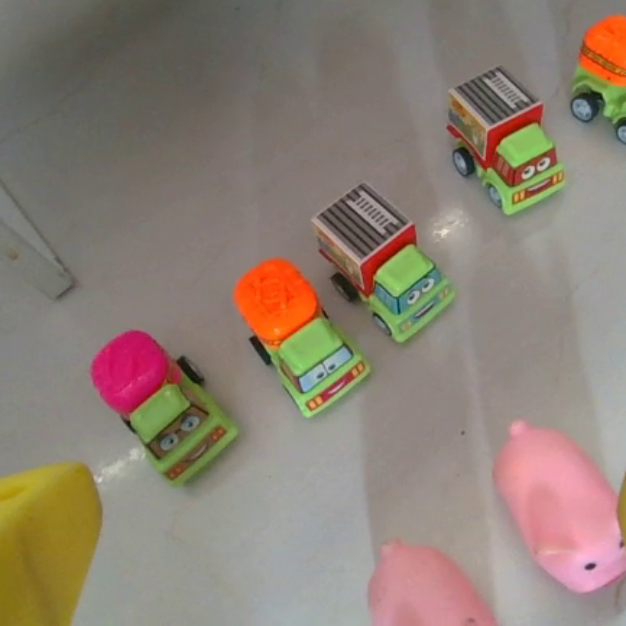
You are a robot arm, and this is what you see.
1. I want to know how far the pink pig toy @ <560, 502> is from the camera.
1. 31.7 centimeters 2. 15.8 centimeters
2.
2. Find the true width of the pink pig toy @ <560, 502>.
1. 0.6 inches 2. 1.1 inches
2.
